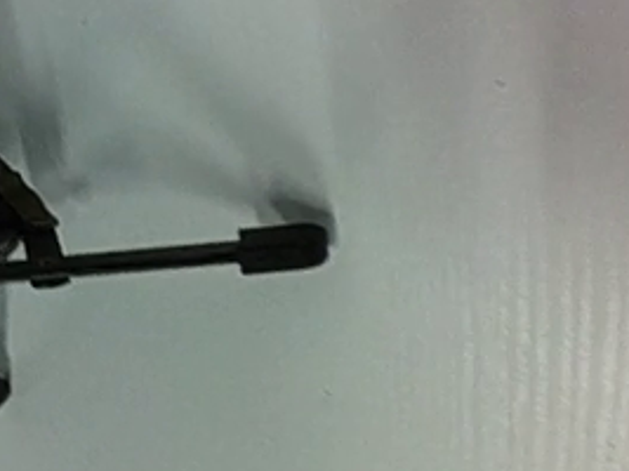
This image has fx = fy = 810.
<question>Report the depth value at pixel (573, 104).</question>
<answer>Looks like 15.9 cm.</answer>
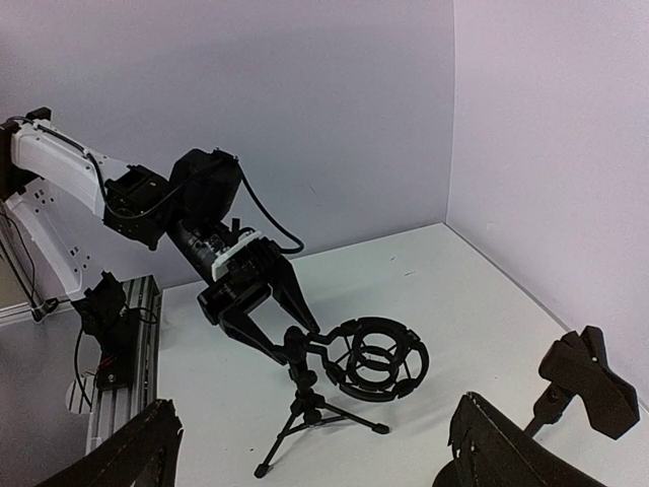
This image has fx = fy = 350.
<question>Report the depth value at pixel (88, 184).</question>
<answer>Looks like 34.7 cm.</answer>
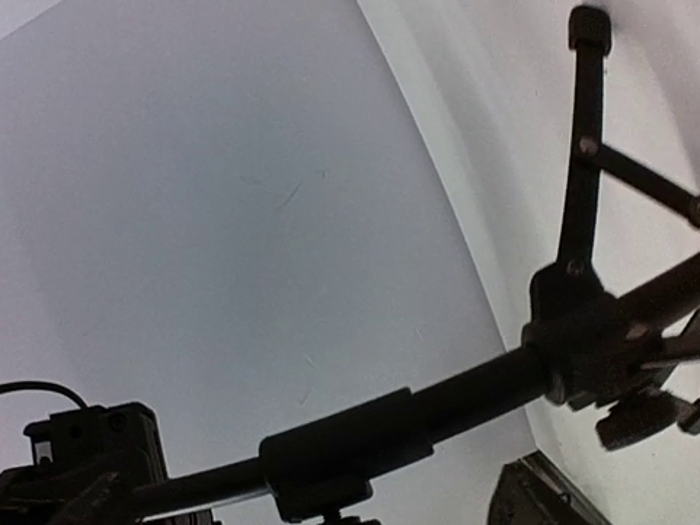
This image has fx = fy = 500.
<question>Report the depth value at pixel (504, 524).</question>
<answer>Looks like 9.2 cm.</answer>
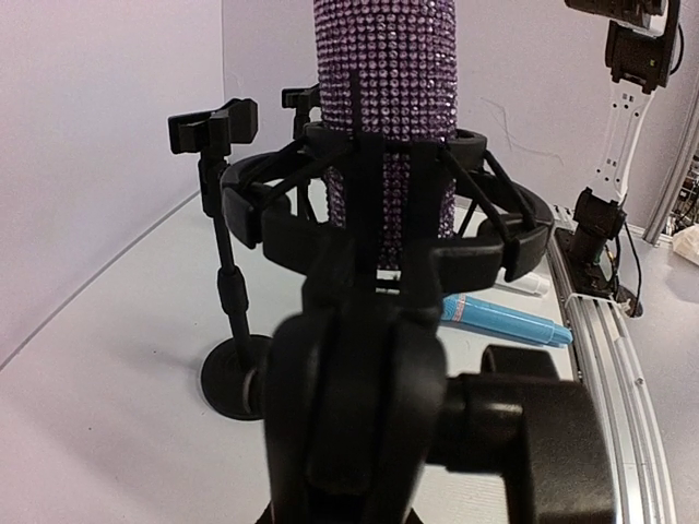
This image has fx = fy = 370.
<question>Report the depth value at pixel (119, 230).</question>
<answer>Looks like 58.2 cm.</answer>
